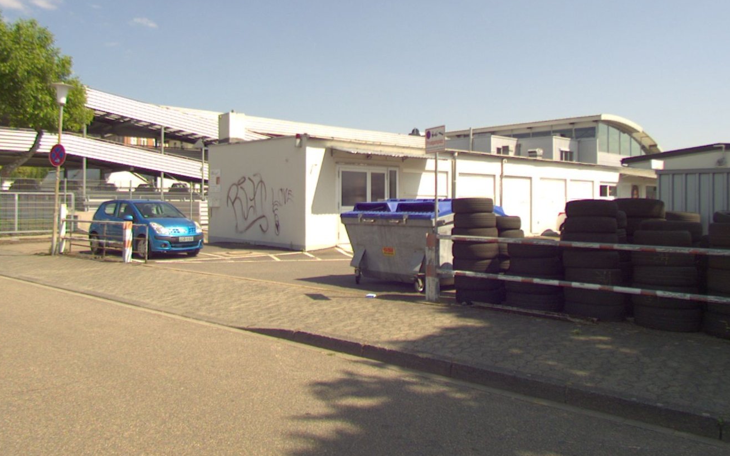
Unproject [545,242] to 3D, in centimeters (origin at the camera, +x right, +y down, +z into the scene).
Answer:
(214, 16, 679)

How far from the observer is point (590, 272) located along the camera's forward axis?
21.8 feet

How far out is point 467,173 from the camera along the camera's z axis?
20861 millimetres

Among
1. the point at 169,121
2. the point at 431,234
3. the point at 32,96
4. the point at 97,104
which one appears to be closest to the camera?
the point at 431,234

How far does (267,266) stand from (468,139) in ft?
158

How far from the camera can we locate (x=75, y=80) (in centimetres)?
2750

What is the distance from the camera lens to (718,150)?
39719mm

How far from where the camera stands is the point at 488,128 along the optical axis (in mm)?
67447

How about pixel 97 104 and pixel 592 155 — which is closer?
pixel 97 104

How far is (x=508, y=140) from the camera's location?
2306 inches

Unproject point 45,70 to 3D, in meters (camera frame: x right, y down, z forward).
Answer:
(-14.91, -7.11, 24.71)

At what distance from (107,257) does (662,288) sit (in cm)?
1209

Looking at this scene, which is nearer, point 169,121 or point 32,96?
point 32,96

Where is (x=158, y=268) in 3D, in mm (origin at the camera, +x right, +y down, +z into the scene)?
(-4315, 833, 11496)

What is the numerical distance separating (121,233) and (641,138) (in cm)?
6772

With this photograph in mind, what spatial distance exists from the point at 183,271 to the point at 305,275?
249 cm

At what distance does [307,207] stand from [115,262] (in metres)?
5.36

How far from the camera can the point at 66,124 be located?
2595cm

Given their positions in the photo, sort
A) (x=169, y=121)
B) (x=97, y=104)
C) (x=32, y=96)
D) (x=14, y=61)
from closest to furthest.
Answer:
(x=14, y=61)
(x=32, y=96)
(x=97, y=104)
(x=169, y=121)

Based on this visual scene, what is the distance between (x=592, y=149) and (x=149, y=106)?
44.5m

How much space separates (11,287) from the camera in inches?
392

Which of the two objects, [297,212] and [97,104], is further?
[97,104]

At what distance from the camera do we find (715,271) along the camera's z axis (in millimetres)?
6007
